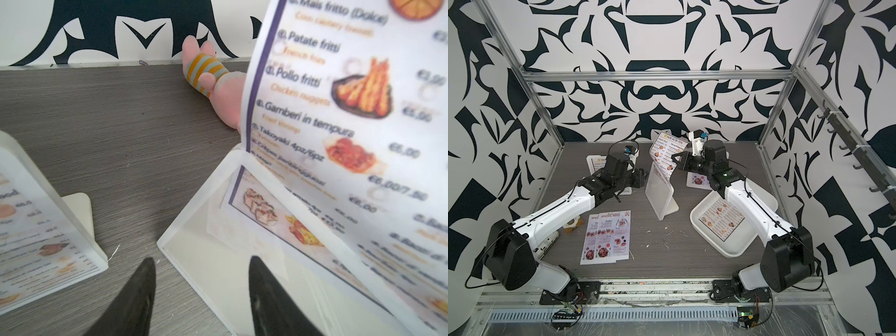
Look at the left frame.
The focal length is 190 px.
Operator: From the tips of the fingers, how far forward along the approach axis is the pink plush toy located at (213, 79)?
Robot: 12.0 in
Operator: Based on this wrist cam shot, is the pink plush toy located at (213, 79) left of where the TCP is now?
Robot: No
